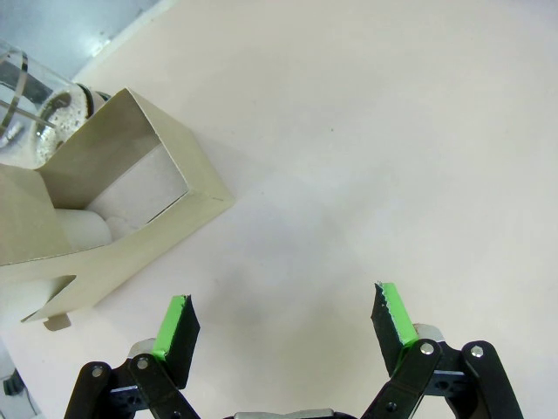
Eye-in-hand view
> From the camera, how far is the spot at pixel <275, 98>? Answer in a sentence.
In camera coordinates, the spot at pixel <275, 98> has a depth of 25.0 cm.
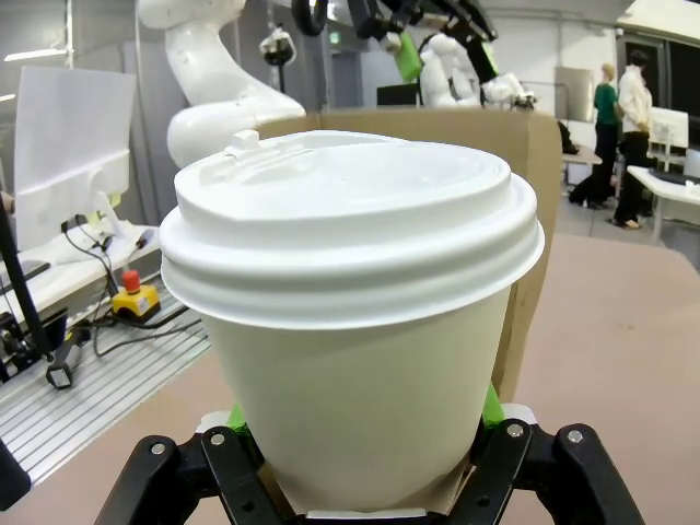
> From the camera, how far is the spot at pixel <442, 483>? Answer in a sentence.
In camera coordinates, the spot at pixel <442, 483> has a depth of 10.3 cm.
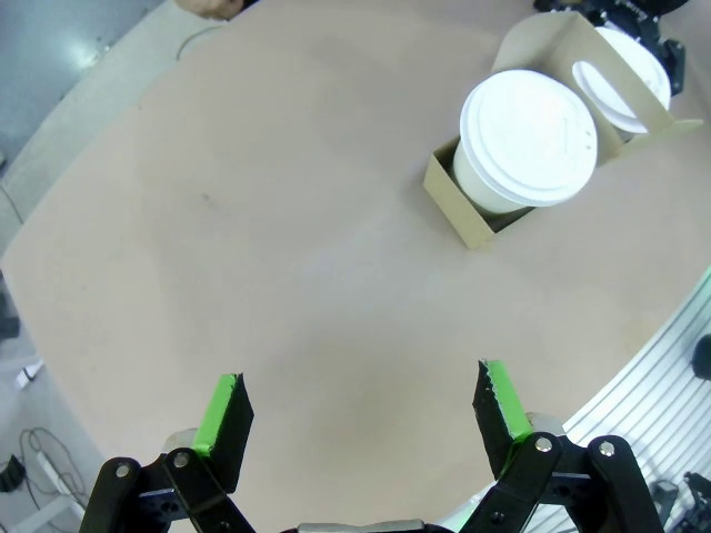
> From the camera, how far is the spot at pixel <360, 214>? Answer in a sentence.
In camera coordinates, the spot at pixel <360, 214> has a depth of 39.7 cm.
